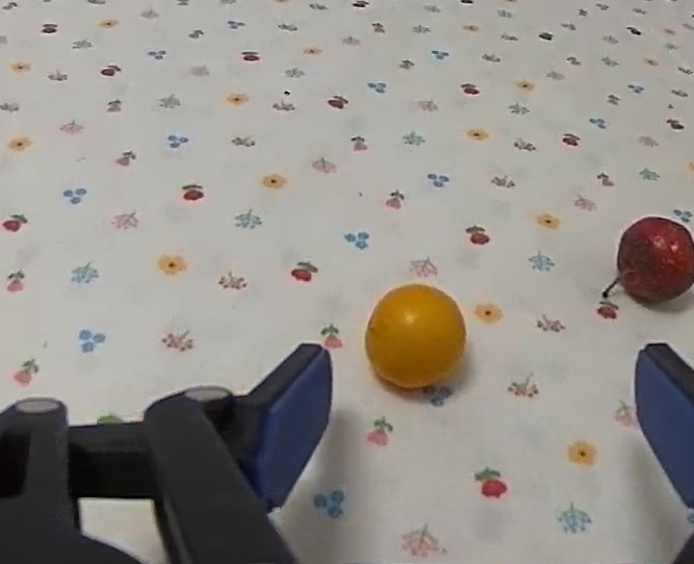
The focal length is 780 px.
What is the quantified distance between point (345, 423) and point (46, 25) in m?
0.223

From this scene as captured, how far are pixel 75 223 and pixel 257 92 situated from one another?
9.4cm

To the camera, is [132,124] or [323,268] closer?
[323,268]

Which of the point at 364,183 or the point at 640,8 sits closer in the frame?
the point at 364,183

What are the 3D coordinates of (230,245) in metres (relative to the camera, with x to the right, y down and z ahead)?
(-0.034, -0.010, 0.226)

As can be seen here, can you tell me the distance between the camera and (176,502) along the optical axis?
0.081 meters

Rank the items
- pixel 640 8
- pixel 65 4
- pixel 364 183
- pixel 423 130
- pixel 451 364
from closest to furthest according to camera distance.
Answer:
pixel 451 364 < pixel 364 183 < pixel 423 130 < pixel 65 4 < pixel 640 8

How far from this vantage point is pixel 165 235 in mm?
225

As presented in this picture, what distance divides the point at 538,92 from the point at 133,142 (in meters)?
0.165

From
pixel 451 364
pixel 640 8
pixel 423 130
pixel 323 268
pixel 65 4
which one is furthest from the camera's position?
pixel 640 8

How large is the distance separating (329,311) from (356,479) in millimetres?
52

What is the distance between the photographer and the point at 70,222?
0.224 meters

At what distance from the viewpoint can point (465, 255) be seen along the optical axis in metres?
0.233

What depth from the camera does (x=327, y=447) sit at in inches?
7.15

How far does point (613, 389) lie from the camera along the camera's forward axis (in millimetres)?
200

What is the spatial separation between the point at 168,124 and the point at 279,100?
0.044 m

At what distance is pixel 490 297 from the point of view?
22.2 cm

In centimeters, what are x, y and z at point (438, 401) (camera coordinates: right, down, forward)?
(2.3, 3.0, 19.4)

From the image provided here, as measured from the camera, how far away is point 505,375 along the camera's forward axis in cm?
20.2

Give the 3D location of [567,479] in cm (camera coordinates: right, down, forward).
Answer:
(5.2, 4.9, 18.0)

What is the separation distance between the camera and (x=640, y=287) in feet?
0.720

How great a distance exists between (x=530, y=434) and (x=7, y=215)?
0.536ft

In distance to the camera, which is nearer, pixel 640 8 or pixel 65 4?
pixel 65 4
